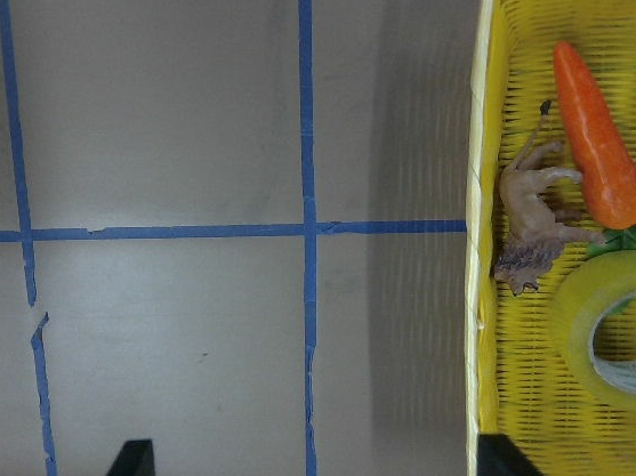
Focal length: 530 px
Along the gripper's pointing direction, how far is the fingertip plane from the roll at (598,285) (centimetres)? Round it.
around 22 centimetres

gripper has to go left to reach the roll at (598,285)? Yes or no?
no

